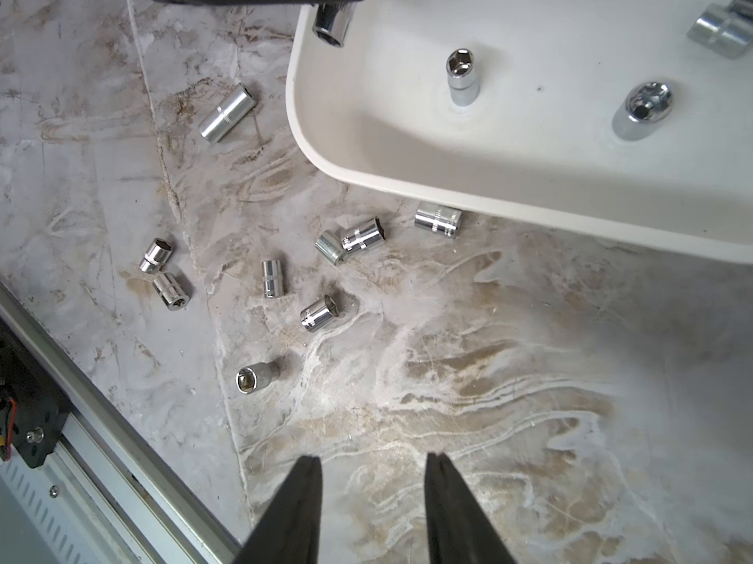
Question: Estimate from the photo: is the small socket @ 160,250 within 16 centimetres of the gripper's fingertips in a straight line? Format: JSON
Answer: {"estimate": false}

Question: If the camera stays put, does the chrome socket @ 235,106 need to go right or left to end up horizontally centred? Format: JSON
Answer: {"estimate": "right"}

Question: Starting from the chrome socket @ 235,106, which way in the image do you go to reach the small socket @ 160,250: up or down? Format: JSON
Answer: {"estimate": "down"}

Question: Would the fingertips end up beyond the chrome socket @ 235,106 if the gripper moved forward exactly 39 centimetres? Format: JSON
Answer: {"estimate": true}

